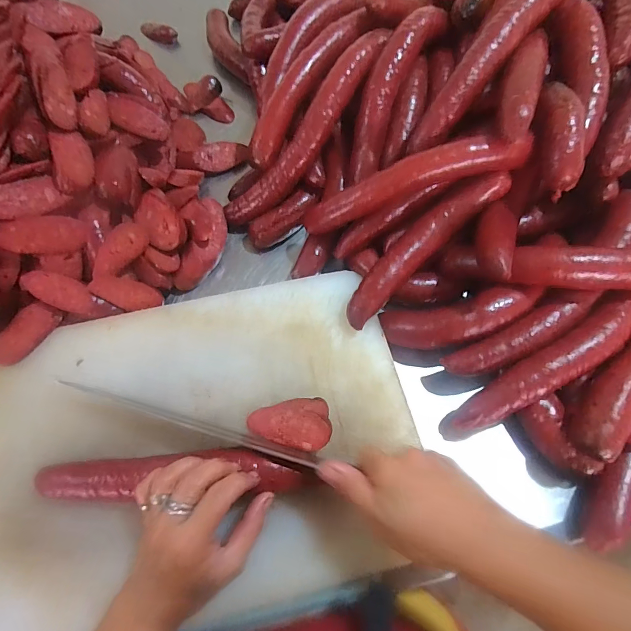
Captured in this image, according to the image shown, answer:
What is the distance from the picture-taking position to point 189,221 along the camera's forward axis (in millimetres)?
452

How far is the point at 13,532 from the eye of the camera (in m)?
0.33

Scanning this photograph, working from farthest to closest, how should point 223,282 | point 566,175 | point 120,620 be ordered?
point 223,282, point 566,175, point 120,620

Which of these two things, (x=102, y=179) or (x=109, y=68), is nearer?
(x=102, y=179)

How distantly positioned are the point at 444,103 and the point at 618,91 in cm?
19.4

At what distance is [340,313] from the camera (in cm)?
42.7

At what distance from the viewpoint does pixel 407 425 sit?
0.37 m

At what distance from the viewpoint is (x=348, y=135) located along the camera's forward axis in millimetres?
467

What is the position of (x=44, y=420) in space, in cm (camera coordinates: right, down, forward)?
(-26.3, 10.2, 37.2)

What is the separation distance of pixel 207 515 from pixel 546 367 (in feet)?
1.04

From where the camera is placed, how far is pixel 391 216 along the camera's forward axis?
1.420ft

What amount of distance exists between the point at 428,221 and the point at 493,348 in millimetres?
149

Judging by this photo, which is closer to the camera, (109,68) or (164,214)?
(164,214)

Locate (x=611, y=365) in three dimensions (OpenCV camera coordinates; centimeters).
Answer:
(27.8, 4.7, 35.9)

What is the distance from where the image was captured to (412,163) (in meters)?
0.39

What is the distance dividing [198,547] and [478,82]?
0.48 m

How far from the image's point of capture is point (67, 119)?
0.43 meters

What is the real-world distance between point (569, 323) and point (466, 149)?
7.82 inches

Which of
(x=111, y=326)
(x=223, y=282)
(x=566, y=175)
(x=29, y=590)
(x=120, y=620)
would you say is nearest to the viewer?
(x=120, y=620)

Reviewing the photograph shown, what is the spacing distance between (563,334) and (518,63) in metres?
0.27

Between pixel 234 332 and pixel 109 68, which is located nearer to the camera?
pixel 234 332

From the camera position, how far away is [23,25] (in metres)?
0.48

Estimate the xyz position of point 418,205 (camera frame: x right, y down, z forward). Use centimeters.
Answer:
(11.4, -12.2, 42.3)
